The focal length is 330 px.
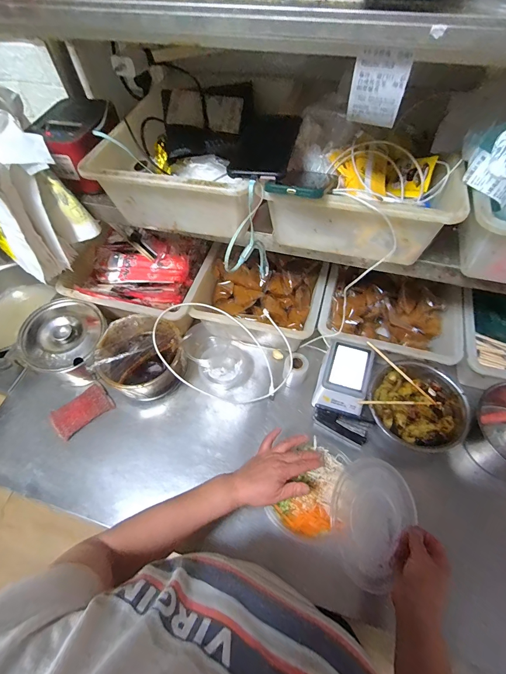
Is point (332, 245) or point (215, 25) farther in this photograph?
point (332, 245)

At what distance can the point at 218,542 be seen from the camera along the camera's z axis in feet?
1.925

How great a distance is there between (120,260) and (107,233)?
0.326ft

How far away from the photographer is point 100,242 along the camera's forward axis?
83.6cm

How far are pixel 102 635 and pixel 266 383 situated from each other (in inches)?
21.01

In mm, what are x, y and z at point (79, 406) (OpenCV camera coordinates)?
(-377, 151, 724)

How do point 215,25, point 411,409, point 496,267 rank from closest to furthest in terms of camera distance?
point 215,25 < point 496,267 < point 411,409

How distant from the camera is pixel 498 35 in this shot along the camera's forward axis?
0.289 metres

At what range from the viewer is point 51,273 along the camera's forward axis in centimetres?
67.4

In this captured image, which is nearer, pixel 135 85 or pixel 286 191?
pixel 286 191

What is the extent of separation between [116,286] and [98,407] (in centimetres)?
27.9

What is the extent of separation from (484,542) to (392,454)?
1.127ft

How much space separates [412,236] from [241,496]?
0.451 metres

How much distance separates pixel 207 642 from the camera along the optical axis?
10.82 inches

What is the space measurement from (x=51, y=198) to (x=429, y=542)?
0.867 metres

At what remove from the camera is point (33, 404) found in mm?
729

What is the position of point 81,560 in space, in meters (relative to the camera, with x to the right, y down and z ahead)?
(-0.188, 0.245, 0.365)

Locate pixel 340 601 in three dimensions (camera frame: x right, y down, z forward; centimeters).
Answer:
(16.4, 49.5, 62.2)

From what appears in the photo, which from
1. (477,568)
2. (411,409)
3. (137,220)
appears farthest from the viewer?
(477,568)

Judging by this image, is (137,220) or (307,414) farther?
(307,414)

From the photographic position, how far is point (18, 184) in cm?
56.0

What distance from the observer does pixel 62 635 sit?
0.236 meters

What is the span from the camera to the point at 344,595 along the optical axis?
62.5 centimetres
